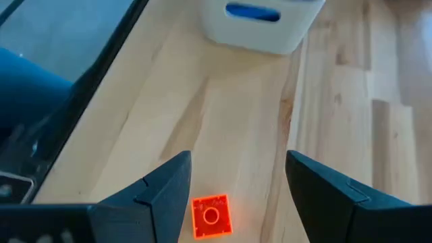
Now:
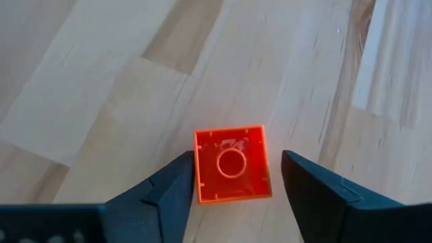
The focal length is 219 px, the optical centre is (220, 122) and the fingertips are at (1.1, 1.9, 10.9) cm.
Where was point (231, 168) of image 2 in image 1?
[211, 218]
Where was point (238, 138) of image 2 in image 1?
[214, 202]
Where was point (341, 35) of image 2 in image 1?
[273, 130]
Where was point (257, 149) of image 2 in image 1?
[224, 207]
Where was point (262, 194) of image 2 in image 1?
[227, 231]
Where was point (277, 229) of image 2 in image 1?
out of view
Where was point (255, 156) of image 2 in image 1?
[223, 212]
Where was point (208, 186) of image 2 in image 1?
[199, 229]
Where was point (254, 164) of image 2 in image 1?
[223, 216]
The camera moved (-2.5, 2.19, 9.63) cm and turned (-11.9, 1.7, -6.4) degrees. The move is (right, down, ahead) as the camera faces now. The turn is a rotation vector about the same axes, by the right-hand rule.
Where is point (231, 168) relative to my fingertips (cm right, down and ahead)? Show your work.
Match in image 1: (211, 218)
Lens distortion: small
Without the rotation = (211, 218) rotated by (11.9, -1.7, 6.4) degrees = (198, 166)
Disparity in x = 198 - 231 = -33 px
Pixels from centre = 198 - 220 = -22 px
Depth = (focal length × move right - pixels from centre × move ahead) / disparity = (219 × (-2.5) - (-22) × 9.63) / (-33) = (-547.5 - (-211.86)) / (-33) = -335.64 / (-33) = 10.2 cm
Right of the camera = (x - centre x) × depth / focal length = (231 - 220) × 10.2 / 219 = 0.5 cm
Down from the camera = (y - centre y) × depth / focal length = (168 - 122) × 10.2 / 219 = 2.1 cm
Offset = (right, down, depth) - fingertips = (0.5, 2.1, 10.2) - (1.1, 1.9, 10.9) = (-0.6, 0.2, -0.7) cm
Between the fingers? yes
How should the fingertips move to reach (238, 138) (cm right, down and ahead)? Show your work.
Match in image 1: (214, 202)
Lens distortion: small
Without the rotation = (214, 202) rotated by (11.9, -1.7, 6.4) degrees = (202, 152)
Disparity in x = 202 - 238 = -36 px
Pixels from centre = 202 - 220 = -18 px
Depth = (focal length × move right - pixels from centre × move ahead) / disparity = (219 × (-2.5) - (-18) × 9.63) / (-36) = (-547.5 - (-173.34)) / (-36) = -374.16 / (-36) = 10.4 cm
Right of the camera = (x - centre x) × depth / focal length = (238 - 220) × 10.4 / 219 = 0.9 cm
Down from the camera = (y - centre y) × depth / focal length = (138 - 122) × 10.4 / 219 = 0.8 cm
Offset = (right, down, depth) - fingertips = (0.9, 0.8, 10.4) - (1.1, 1.9, 10.9) = (-0.2, -1.1, -0.5) cm
Between the fingers? maybe
